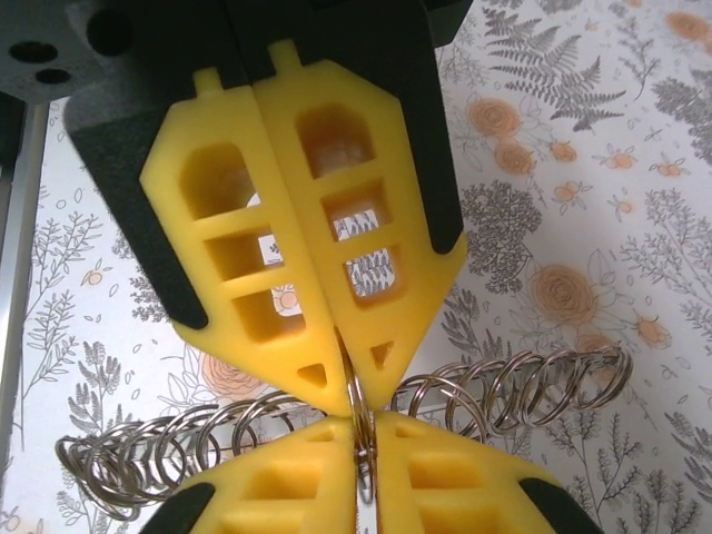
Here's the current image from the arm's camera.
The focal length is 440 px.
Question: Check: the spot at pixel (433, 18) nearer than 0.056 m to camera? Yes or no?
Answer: no

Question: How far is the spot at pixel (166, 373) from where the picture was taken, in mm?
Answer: 230 mm

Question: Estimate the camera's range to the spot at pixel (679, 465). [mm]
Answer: 223 mm

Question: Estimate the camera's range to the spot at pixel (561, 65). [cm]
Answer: 36.3 cm

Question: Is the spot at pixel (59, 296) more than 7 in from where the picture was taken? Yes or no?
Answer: yes

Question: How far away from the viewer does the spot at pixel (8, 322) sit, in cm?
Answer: 23.8 cm

